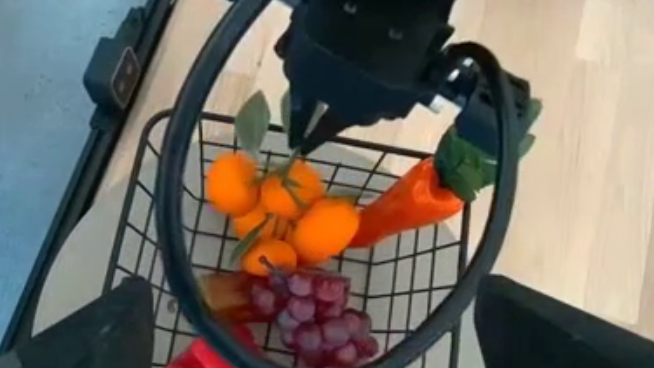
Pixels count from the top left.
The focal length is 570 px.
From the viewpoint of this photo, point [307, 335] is 15.3 inches away.
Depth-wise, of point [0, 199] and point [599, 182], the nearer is point [599, 182].
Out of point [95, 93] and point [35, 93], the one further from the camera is point [35, 93].
